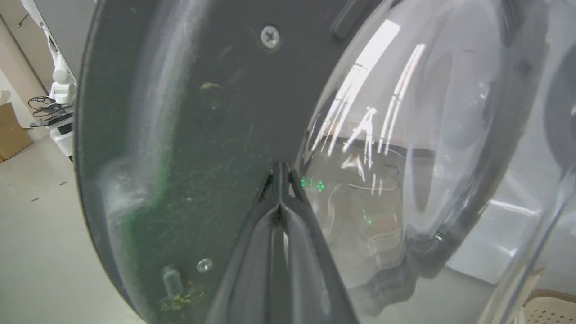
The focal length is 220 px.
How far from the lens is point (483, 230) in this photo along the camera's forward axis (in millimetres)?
425

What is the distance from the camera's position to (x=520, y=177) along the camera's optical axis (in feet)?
1.151

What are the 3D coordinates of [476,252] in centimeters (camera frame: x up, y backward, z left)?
(-20.8, -45.9, -42.3)

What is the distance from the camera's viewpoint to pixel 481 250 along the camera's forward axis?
0.450 metres

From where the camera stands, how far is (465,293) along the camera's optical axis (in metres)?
0.491

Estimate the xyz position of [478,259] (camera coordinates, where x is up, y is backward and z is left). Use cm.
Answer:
(-22.9, -46.5, -43.4)

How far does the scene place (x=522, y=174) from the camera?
348 millimetres

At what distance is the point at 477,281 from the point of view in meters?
0.496

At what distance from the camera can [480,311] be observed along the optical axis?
0.455 metres

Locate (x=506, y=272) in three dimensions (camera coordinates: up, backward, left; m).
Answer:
(-0.246, -0.436, -0.477)

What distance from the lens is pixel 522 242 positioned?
388 millimetres

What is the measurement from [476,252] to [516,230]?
105mm

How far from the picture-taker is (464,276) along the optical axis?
514 mm
